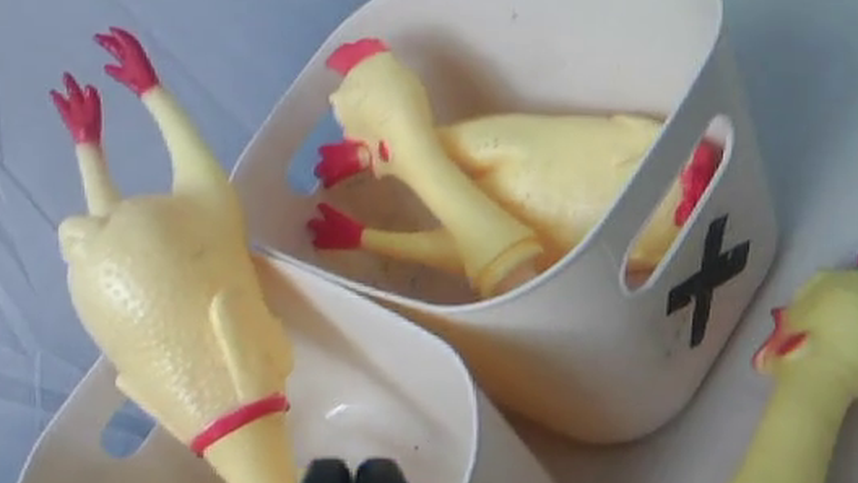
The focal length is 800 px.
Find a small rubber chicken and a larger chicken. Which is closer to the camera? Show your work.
Small rubber chicken: pixel (163, 282), depth ~ 35.2 cm
Larger chicken: pixel (550, 171), depth ~ 40.5 cm
Depths: 35.2 < 40.5
Closer: small rubber chicken
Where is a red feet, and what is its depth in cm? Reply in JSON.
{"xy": [134, 70], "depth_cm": 42.0}
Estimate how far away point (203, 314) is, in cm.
35.6
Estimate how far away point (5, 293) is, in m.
0.602
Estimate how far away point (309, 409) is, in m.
0.500
